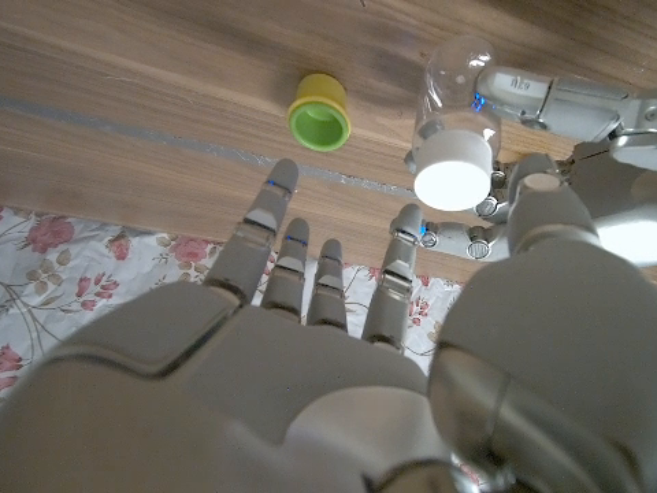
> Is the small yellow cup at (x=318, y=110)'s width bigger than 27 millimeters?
Yes.
